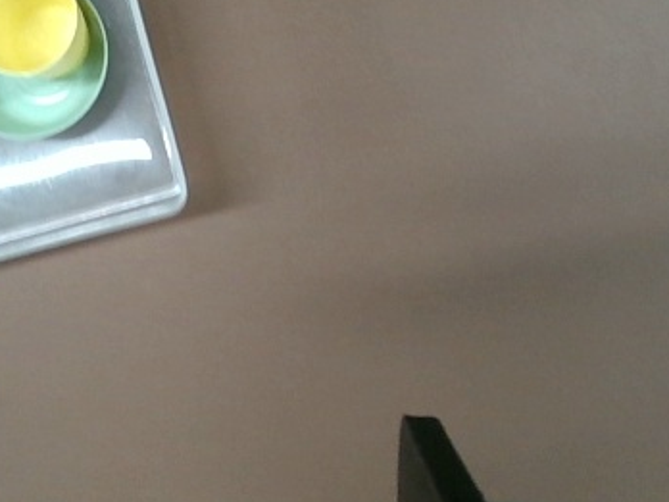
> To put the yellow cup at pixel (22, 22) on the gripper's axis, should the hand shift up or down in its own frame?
Up.
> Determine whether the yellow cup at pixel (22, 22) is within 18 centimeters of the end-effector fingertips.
No.
